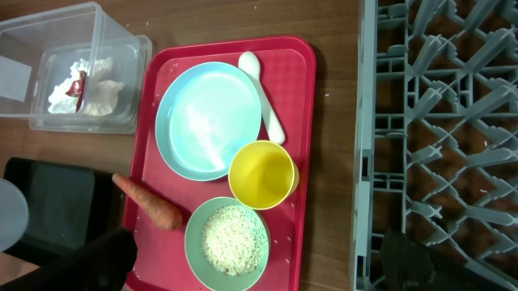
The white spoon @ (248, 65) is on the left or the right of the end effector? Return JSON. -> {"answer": "left"}
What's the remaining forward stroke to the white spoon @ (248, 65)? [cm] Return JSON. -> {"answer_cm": 33.8}
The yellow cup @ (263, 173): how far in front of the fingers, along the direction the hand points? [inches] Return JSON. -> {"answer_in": 9.4}
